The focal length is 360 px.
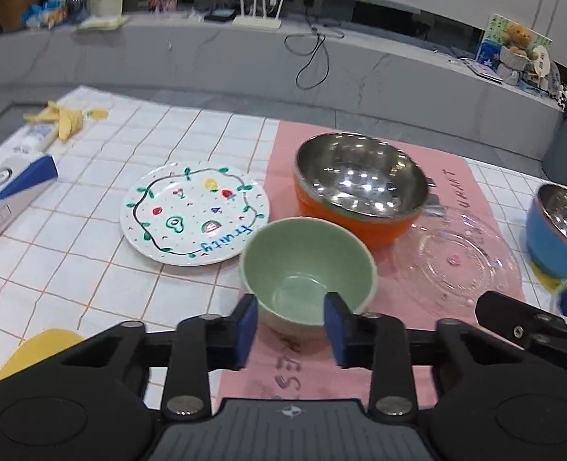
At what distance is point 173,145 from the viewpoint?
412 mm

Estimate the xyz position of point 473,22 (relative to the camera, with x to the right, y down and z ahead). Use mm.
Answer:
(856, -929, 1226)

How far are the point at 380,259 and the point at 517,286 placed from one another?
0.160 metres

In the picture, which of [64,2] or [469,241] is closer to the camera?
[469,241]

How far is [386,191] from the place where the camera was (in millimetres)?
325

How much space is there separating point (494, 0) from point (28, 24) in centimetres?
223.7

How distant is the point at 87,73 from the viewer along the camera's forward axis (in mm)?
1354

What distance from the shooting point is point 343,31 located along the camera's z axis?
130.4 cm

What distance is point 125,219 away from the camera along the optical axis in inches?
11.94

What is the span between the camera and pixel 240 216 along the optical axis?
1.085 feet

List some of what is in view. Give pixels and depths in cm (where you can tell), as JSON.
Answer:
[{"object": "painted white plate", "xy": [194, 213], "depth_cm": 32.8}, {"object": "banana peel", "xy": [60, 118], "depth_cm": 39.6}, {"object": "orange steel-lined bowl", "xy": [358, 187], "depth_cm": 32.5}, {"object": "low TV cabinet", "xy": [289, 56], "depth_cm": 124.3}, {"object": "clear glass plate", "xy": [456, 263]}, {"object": "pale green bowl", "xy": [307, 267], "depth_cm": 28.2}]

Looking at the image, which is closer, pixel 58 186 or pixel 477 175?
pixel 58 186

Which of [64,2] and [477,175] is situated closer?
[477,175]

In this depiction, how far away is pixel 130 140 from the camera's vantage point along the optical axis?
1.355ft

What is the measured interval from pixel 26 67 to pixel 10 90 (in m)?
0.166

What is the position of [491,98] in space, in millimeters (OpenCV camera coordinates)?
(875, -548, 1235)

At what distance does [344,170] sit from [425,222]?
0.111m

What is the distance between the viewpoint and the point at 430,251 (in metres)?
0.334
